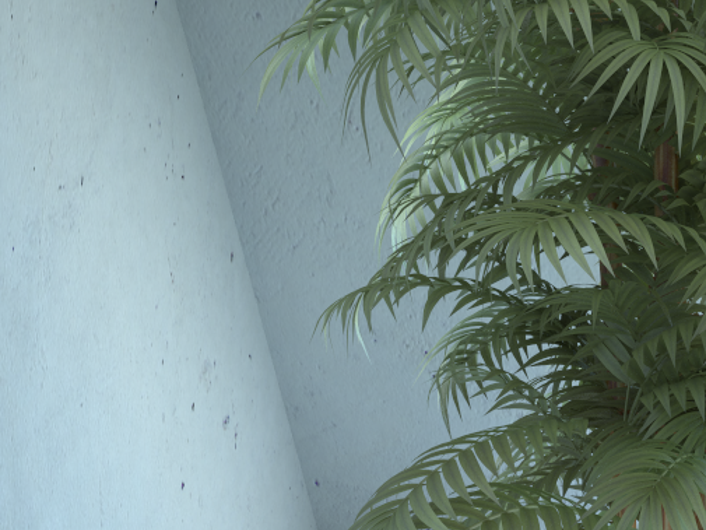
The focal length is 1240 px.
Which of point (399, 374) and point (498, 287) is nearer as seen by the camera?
point (498, 287)

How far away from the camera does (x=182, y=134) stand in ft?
8.41

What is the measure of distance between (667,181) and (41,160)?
1.08 meters

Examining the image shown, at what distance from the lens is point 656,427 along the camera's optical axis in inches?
51.8

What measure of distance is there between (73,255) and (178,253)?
40 centimetres

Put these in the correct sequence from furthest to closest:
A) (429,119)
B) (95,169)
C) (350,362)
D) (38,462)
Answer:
(350,362) > (95,169) > (38,462) > (429,119)

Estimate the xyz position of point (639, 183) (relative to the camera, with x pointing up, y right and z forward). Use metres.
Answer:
(0.09, 0.33, 1.42)

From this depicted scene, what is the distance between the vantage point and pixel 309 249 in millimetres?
2801

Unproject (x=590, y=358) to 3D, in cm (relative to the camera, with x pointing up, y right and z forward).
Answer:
(-12, 29, 153)

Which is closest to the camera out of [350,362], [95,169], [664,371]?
[664,371]

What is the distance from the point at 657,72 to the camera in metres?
1.14

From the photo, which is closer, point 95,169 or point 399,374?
point 95,169

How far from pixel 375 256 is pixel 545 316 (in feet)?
4.32

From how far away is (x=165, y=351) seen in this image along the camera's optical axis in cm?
250

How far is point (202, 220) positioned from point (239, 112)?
243mm

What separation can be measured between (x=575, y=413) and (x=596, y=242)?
43 cm

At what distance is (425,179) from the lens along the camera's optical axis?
1737 millimetres

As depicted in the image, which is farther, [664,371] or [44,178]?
[44,178]

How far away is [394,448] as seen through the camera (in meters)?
3.09

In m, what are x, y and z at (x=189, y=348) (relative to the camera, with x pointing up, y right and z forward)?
(-0.18, -0.34, 2.60)

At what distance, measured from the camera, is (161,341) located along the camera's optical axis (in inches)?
97.8

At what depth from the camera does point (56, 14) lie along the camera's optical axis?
6.93 feet

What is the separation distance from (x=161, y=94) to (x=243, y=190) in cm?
36
